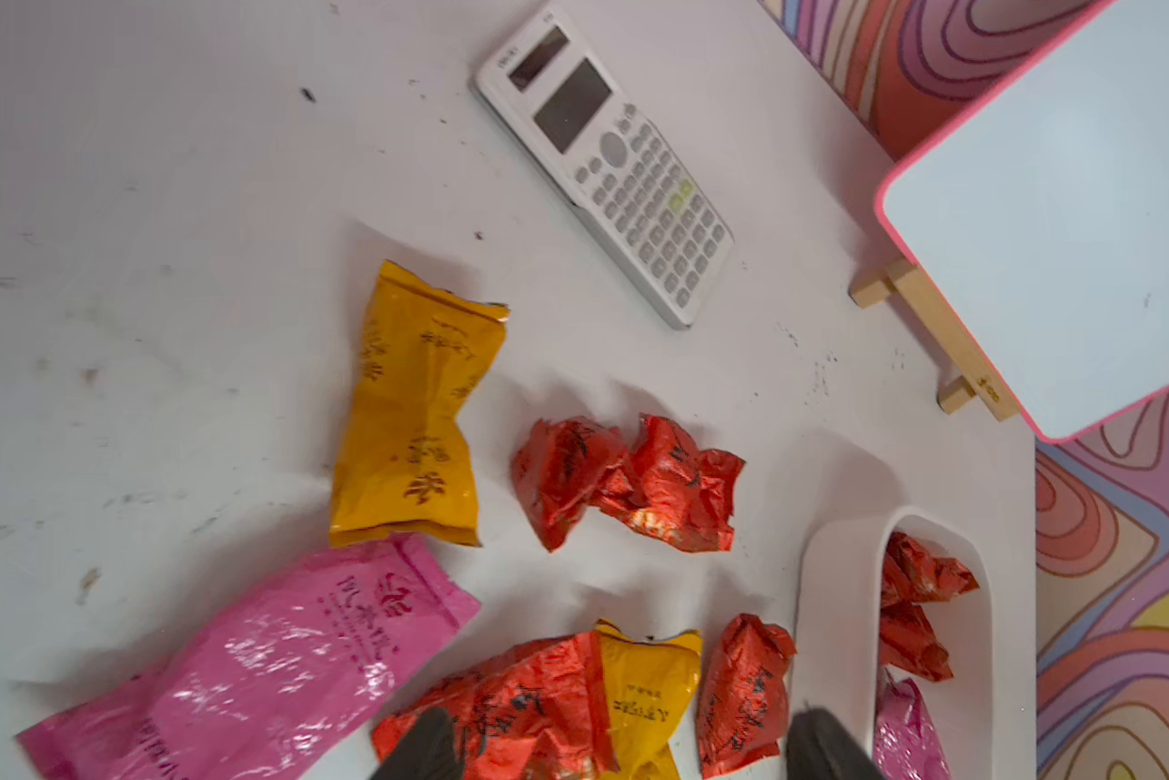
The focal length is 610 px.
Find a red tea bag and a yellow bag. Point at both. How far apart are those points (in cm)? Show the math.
Red tea bag: pixel (742, 704), depth ≈ 32.5 cm
Yellow bag: pixel (433, 336), depth ≈ 23.0 cm
Gap in the image plane ≈ 22.1 cm
Depth gap = 32.5 - 23.0 = 9.5 cm
Total distance = √(gap in the image plane² + depth gap²) = √(22.1² + 9.5²) = 24.1 cm
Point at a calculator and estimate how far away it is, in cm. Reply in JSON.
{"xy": [555, 94], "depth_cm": 32.2}
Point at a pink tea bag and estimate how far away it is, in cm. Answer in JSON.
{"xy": [160, 761], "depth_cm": 18.0}
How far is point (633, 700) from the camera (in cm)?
28.0
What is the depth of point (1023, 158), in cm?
42.0
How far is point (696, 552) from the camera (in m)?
0.334
